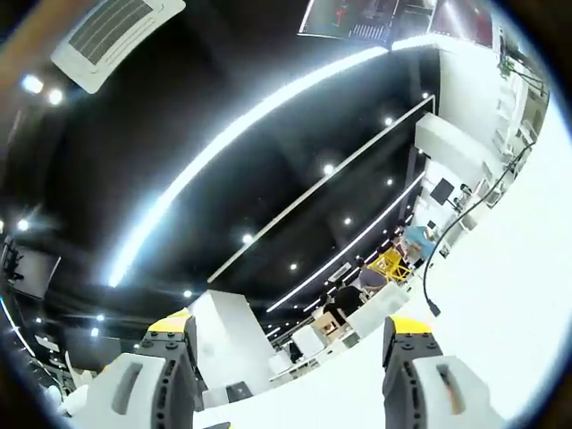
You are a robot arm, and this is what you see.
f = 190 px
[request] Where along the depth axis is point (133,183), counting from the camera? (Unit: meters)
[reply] 1.608 meters or so.
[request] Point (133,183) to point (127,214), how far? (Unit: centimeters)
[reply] About 44.8 centimeters apart.
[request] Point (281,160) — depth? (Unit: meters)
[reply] The depth is 2.622 meters.
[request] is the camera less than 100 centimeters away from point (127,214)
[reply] no
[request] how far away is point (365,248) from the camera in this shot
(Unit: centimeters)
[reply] Close to 574.1 centimeters.
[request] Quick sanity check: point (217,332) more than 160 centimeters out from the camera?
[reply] yes
